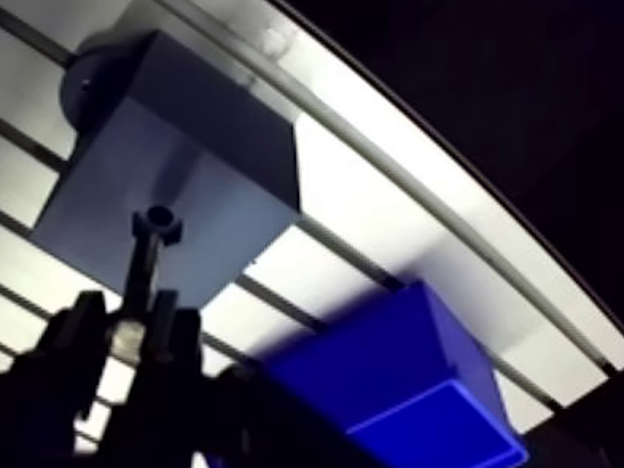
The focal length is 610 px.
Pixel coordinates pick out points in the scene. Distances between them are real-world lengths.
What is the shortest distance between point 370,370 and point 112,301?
5.66 inches

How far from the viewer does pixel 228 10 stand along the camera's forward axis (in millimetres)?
236

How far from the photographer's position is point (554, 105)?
1272 mm

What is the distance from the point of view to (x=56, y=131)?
264 mm

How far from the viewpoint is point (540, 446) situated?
1.974 metres

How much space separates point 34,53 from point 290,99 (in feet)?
0.383

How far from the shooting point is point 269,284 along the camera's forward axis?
327 mm

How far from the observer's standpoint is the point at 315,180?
28.9 centimetres

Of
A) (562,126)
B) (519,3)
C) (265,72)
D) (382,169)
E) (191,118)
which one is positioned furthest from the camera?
(562,126)

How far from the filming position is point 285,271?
12.68 inches

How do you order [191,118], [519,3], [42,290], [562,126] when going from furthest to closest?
[562,126] → [519,3] → [42,290] → [191,118]

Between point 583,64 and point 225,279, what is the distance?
1.221 metres

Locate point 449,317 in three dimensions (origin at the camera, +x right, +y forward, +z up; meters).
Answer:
(0.077, 0.333, -0.046)

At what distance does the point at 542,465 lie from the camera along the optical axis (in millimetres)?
1917

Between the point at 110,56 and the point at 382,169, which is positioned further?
the point at 382,169

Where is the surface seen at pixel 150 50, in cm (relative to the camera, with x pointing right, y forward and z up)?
(-6.0, 21.7, 7.0)

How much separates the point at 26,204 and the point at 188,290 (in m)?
0.119

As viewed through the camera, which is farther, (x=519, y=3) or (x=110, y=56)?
(x=519, y=3)

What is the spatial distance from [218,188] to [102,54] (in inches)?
3.41

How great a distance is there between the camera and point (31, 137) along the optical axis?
0.264 m

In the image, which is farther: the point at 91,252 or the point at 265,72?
the point at 265,72

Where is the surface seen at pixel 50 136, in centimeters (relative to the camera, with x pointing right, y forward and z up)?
(-12.2, 26.5, 4.7)

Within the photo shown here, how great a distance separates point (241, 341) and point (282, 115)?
14.7 centimetres
